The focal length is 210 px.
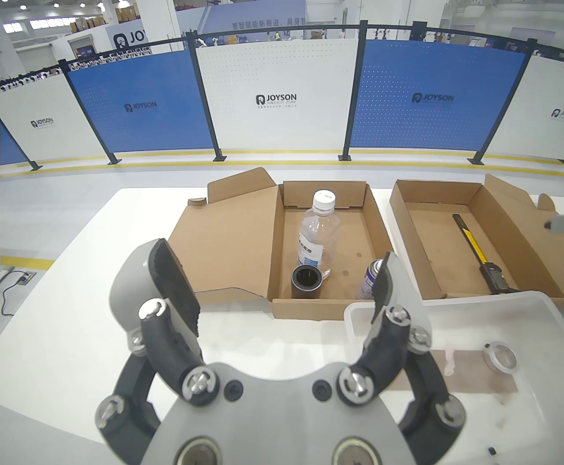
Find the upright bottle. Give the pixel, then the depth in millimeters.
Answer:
(319,238), 318 millimeters

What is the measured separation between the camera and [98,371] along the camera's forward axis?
32.2 cm

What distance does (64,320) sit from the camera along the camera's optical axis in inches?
15.08

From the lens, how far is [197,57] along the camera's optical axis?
6.038ft

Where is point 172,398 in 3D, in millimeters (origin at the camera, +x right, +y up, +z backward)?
(-154, -229, -296)

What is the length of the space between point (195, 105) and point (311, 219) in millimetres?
2477

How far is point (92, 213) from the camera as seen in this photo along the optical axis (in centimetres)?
195.4

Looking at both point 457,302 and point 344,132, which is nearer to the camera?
point 457,302

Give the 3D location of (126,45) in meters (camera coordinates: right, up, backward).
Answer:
(-1.700, 2.207, -2.167)

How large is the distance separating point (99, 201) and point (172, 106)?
4.120 ft

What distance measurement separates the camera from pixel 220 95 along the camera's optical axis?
81.17 inches

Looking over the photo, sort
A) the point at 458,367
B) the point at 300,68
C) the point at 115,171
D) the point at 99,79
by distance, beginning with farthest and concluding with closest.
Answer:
the point at 115,171 > the point at 99,79 > the point at 300,68 > the point at 458,367

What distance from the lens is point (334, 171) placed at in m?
2.159

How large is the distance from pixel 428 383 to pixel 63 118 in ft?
12.558

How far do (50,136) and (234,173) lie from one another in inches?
103.76

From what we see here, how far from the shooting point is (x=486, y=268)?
1.268 ft

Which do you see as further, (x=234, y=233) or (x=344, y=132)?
(x=344, y=132)

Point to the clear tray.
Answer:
(440, 304)

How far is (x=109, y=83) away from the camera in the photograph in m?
2.023
